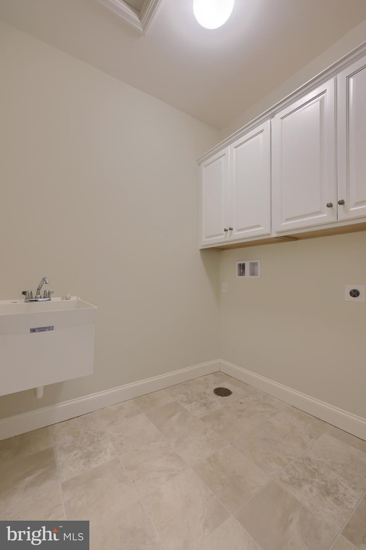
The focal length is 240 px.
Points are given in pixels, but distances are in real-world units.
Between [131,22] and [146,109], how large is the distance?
2.06 feet

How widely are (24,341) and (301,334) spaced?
1888 millimetres

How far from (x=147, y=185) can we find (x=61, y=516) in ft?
7.28

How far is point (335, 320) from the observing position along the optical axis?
171 cm

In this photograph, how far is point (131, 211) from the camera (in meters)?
2.09

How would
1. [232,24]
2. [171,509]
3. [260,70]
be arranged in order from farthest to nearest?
[260,70], [232,24], [171,509]

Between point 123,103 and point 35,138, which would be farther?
point 123,103

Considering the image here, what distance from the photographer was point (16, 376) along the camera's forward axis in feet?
3.69

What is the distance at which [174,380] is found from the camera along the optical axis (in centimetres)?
233

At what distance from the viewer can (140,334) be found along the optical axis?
7.03 feet

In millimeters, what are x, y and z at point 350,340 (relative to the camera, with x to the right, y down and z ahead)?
(1158, 453, 1642)

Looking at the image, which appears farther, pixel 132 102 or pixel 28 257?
pixel 132 102

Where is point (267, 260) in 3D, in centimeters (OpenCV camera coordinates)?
(78, -13, 217)

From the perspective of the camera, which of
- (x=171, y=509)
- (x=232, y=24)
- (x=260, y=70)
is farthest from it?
(x=260, y=70)

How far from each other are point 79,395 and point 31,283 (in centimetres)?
92

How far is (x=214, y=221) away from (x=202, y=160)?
26.9 inches

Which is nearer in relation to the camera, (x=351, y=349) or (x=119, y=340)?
(x=351, y=349)

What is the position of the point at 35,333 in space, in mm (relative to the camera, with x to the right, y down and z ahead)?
(-725, 285, 1164)

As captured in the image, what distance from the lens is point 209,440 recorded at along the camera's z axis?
154 centimetres

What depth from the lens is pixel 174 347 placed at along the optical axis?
7.73 ft

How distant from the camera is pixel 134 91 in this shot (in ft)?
6.96

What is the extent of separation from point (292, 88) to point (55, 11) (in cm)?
182

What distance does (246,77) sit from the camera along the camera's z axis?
6.68ft
